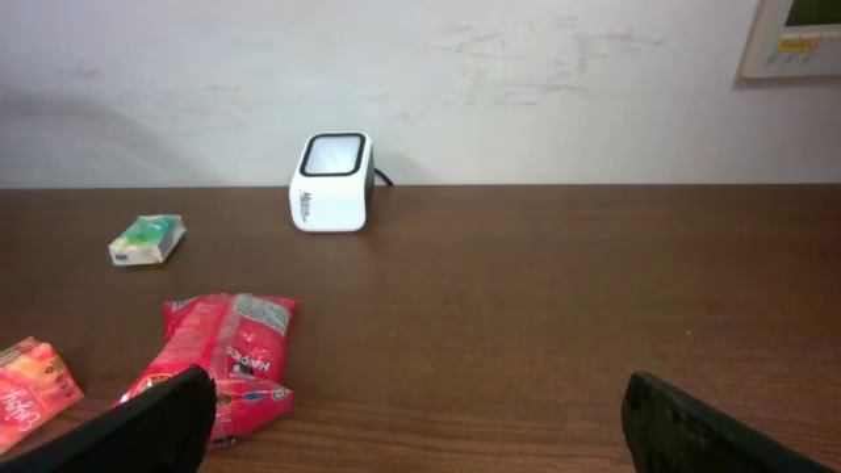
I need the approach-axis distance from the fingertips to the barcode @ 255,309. Roughly 20.8 cm.
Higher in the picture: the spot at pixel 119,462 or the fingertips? The fingertips.
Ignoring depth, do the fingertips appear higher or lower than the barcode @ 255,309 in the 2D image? Lower.
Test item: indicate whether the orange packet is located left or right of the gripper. Left.
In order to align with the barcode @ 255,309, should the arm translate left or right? Left.
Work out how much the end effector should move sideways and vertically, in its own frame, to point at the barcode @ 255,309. 12.9 cm left, 12.2 cm down.
